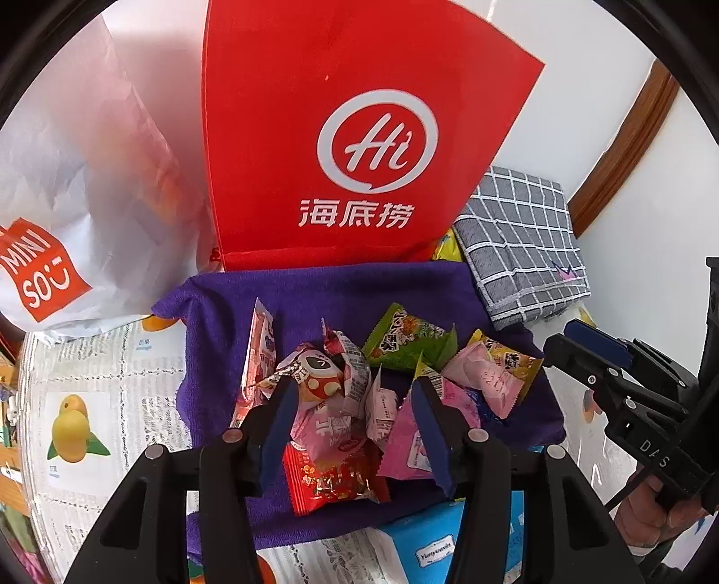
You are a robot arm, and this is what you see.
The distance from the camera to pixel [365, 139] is 0.152 meters.
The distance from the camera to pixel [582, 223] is 0.465 meters.
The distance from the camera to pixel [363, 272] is 0.257 meters.
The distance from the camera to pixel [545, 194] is 0.373 meters.
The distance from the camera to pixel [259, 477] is 0.065 meters.
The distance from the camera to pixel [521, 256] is 0.307 meters.
